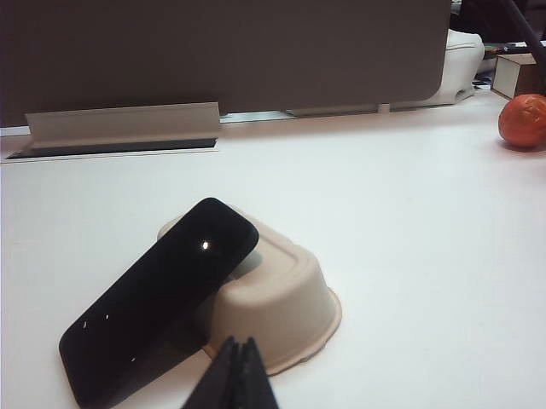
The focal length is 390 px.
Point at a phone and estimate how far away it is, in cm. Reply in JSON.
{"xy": [107, 349], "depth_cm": 26.5}
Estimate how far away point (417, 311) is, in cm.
30.9
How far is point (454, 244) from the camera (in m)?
0.383
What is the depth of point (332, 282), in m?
0.345
